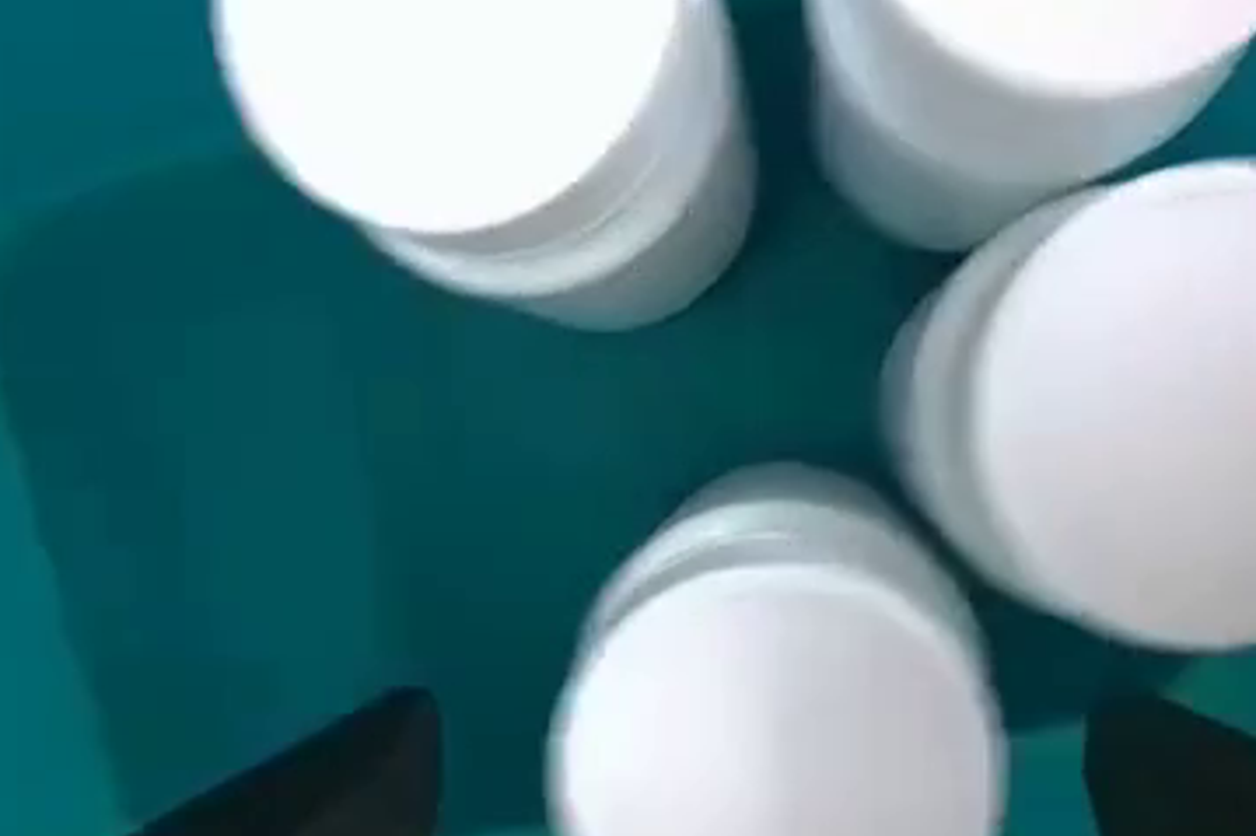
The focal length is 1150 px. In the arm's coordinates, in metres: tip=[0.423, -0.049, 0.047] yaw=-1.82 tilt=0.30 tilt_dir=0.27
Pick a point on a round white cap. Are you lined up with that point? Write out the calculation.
Round white cap: pixel (778, 729)
Where the gripper would land: (792, 748)
Error right in the picture ≈ 0.000 m
Error up in the picture ≈ 0.004 m
Picture right, in the arm's axes = (cos(yaw), sin(yaw)) = (cos(-1.82), sin(-1.82)) = (-0.247, -0.969)
Picture up, in the arm's axes = (-sin(yaw), cos(yaw)) = (0.969, -0.247)
Move = error right × picture right + error up × picture up = 0.000 × (-0.247, -0.969) + 0.004 × (0.969, -0.247) = (0.004, -0.001) m
New position = tip + move = (0.423, -0.049) + (0.004, -0.001) = (0.427, -0.050) m
Length of the move = √(0.004² + (-0.001)²) = 0.004 m
Lined up (within 0.02 m)? 0.004 < 0.02, so yes
